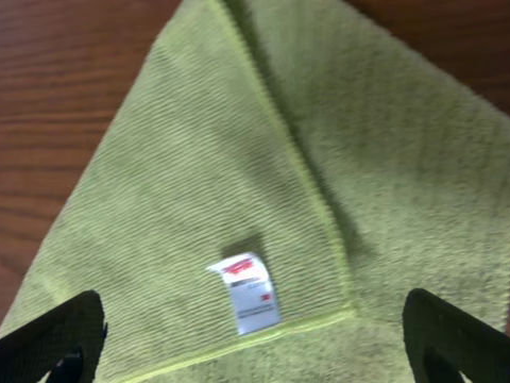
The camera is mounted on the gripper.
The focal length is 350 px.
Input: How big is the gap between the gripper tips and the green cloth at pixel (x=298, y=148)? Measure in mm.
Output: About 85 mm.
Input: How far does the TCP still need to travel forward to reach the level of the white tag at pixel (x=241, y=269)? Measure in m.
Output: About 0.064 m.
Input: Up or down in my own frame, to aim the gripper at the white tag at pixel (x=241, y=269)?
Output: Down.
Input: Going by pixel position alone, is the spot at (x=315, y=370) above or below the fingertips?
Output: Below.
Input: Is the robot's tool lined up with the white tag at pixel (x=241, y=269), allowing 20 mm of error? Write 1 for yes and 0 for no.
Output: 0
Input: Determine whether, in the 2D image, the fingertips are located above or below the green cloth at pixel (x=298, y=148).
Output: Below.
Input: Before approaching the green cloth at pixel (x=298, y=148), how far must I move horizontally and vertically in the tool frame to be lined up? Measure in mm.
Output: Right: 22 mm, up: 23 mm.
